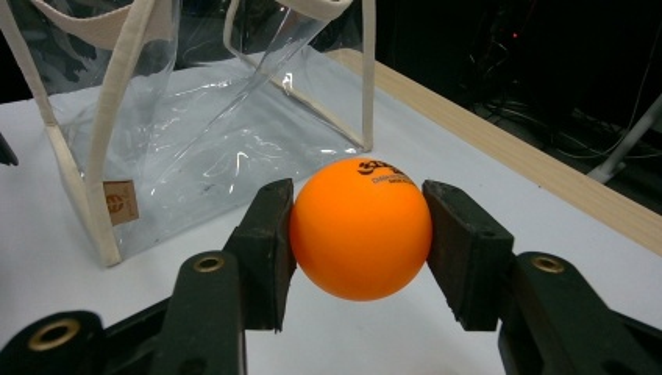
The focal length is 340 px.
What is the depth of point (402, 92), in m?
0.491
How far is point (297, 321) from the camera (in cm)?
21.4
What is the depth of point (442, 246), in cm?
8.6
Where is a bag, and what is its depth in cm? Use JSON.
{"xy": [203, 96], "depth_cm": 40.7}
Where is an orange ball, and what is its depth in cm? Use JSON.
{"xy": [359, 217], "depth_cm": 8.0}
